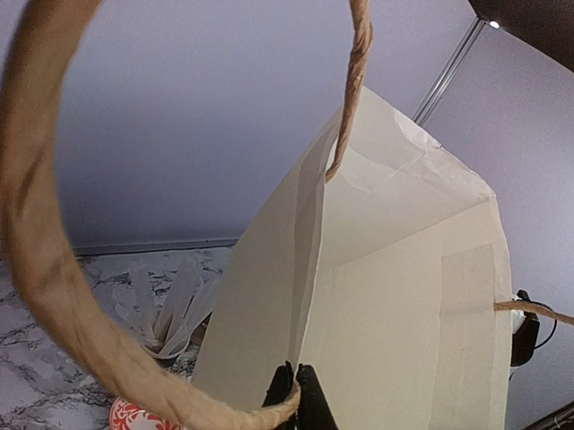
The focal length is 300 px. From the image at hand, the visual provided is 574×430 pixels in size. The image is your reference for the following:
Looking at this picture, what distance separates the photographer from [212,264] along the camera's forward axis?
744mm

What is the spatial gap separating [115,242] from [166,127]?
0.31 m

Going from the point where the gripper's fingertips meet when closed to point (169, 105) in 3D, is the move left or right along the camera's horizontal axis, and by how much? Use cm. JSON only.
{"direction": "left", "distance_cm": 22.8}

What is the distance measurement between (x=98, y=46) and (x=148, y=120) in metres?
0.17

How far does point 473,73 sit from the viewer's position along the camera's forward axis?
2.507ft

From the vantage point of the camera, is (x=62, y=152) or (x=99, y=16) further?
(x=62, y=152)

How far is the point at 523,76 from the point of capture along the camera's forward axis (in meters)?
0.64

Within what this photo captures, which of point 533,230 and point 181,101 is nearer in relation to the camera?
point 181,101

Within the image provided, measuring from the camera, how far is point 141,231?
665 millimetres

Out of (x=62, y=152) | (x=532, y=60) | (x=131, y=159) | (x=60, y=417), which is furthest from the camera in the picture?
(x=532, y=60)

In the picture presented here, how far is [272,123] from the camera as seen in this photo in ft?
2.17

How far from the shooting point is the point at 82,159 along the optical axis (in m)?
0.47

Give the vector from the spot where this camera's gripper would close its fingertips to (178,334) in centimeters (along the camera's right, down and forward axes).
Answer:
(-18.6, 13.0, 34.9)

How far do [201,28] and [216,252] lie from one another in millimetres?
546

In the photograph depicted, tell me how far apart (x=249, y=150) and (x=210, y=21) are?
316 millimetres

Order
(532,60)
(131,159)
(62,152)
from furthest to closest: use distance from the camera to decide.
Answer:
(532,60) → (131,159) → (62,152)

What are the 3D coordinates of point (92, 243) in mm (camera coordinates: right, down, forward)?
(-467, 52, 602)

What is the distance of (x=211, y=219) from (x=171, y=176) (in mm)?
186

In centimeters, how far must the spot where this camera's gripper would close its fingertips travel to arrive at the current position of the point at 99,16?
52.3

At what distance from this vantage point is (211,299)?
430 mm

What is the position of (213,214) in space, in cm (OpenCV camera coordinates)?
(-20.4, -1.7, 76.0)

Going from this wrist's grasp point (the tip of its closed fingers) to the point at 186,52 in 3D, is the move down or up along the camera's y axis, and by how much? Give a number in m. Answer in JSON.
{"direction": "up", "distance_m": 0.345}

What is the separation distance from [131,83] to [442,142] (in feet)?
2.86

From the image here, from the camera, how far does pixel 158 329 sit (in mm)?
444

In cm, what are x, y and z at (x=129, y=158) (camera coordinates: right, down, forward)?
(-31.9, -12.3, 52.7)

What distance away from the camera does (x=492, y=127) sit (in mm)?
739
